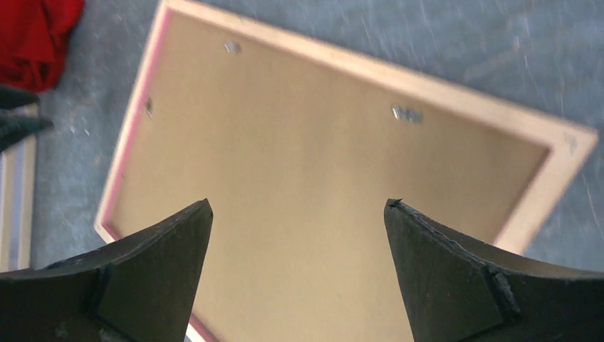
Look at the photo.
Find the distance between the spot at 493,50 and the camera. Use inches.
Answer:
8.5 inches
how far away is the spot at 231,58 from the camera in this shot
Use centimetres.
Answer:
33.5 centimetres
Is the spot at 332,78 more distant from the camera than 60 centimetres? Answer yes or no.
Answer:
no
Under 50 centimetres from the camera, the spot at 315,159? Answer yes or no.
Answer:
yes
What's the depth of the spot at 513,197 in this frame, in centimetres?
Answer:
20.8 centimetres
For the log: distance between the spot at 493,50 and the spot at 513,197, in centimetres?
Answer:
10.4 centimetres
